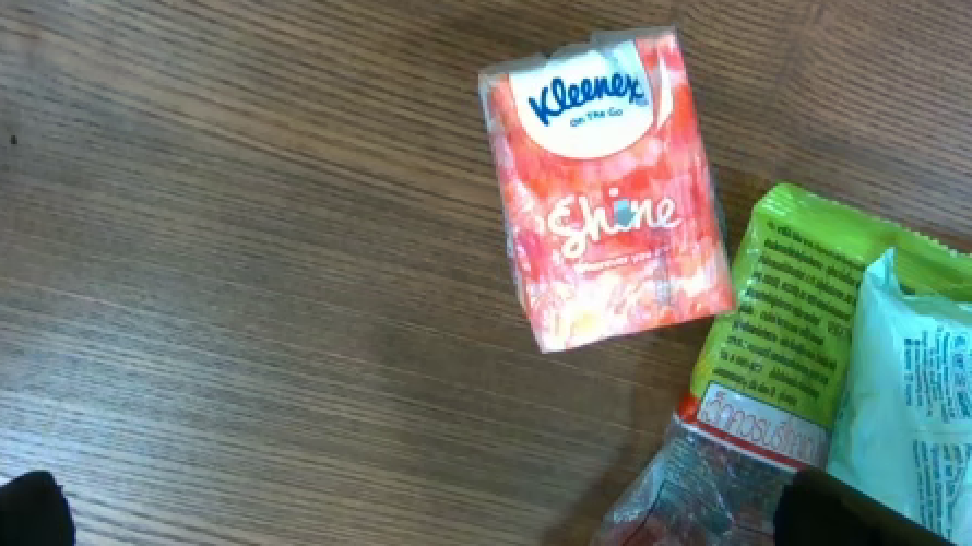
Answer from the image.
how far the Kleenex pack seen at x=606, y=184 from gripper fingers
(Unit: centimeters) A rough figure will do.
About 11 centimeters.
